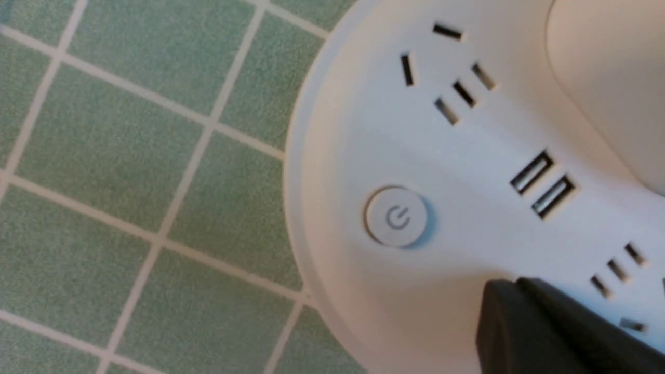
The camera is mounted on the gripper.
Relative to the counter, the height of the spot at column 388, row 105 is 2.9 centimeters.
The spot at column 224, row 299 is 0.0 centimeters above the counter.
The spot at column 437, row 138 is 2.9 centimeters above the counter.
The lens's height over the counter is 14.4 centimeters.
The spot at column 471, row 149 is 2.9 centimeters above the counter.
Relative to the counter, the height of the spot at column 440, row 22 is 2.9 centimeters.
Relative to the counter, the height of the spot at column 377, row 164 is 3.0 centimeters.
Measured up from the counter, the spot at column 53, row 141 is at 0.0 centimeters.
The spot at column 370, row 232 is 3.1 centimeters above the counter.
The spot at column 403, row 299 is 2.9 centimeters above the counter.
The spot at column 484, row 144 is 2.9 centimeters above the counter.
